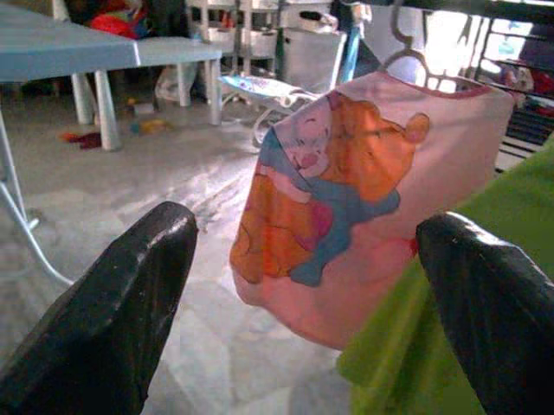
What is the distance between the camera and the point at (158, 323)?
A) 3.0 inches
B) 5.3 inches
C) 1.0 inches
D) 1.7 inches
A)
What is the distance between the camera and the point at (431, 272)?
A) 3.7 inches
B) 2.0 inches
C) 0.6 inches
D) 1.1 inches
A)
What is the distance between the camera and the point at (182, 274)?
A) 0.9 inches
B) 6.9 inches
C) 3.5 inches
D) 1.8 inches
C)
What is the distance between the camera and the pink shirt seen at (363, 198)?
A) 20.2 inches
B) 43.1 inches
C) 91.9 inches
A)
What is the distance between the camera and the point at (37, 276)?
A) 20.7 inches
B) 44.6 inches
B)
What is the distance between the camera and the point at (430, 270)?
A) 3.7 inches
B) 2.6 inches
A)
